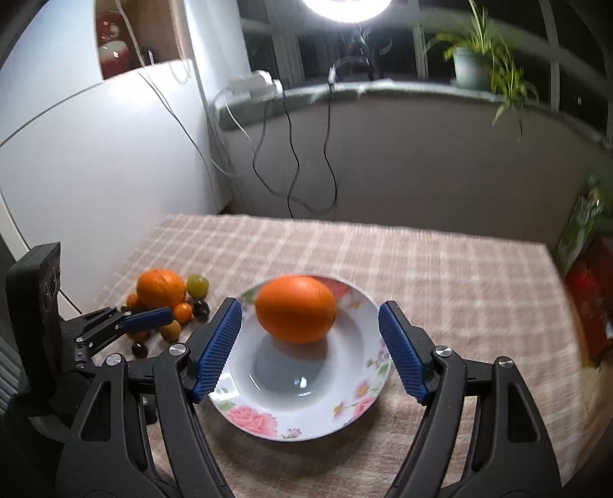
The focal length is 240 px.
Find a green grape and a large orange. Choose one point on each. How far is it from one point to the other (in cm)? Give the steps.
Green grape: pixel (196, 282), depth ≈ 29.0 cm
Large orange: pixel (294, 308), depth ≈ 19.3 cm
Difference in the image plane ≈ 14.0 cm
Depth difference = 29.0 - 19.3 = 9.7 cm
Distance = √(difference in the image plane² + depth difference²) = √(14.0² + 9.7²) = 17.0 cm
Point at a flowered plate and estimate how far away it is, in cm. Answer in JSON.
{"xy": [277, 389], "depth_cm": 18.8}
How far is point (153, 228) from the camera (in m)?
0.51
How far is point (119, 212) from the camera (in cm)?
40.6
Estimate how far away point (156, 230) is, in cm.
47.4
